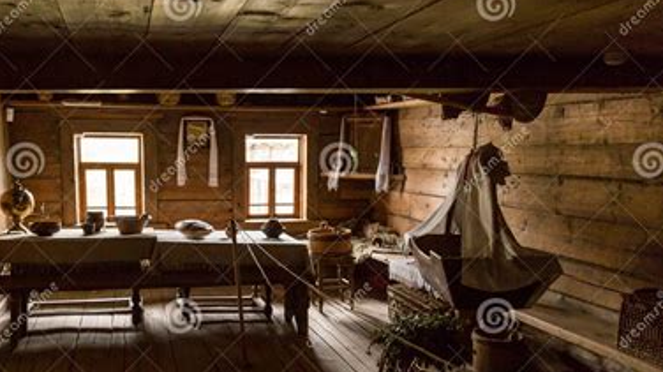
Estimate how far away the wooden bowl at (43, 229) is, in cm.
627.3
